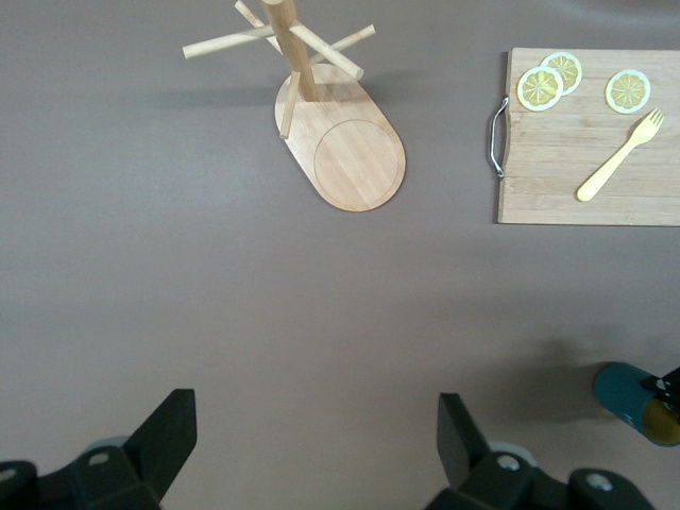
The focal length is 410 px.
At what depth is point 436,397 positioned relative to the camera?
63.8 cm

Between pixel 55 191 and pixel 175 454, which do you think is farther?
pixel 55 191

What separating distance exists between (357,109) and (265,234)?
0.724 ft

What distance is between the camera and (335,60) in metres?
0.318

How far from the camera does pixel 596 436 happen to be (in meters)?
0.646

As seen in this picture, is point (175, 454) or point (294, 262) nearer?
point (175, 454)

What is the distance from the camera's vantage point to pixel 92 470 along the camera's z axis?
0.100 meters

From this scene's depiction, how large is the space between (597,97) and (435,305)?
0.368 m

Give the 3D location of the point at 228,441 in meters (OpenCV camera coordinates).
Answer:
(-0.181, 0.288, 0.648)

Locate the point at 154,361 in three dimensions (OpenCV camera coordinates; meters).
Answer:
(-0.291, 0.157, 0.631)

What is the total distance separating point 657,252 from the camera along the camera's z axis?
0.608 metres

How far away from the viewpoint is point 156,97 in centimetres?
58.2

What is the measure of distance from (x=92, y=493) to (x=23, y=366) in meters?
0.707

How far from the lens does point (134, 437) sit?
116mm

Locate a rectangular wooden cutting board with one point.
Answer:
(563, 181)

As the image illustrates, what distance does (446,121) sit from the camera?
0.585 meters

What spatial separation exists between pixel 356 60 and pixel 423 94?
10.5 centimetres

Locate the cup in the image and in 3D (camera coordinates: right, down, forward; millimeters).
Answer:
(635, 393), at (387, 177, 540)

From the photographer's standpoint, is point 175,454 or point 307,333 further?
point 307,333
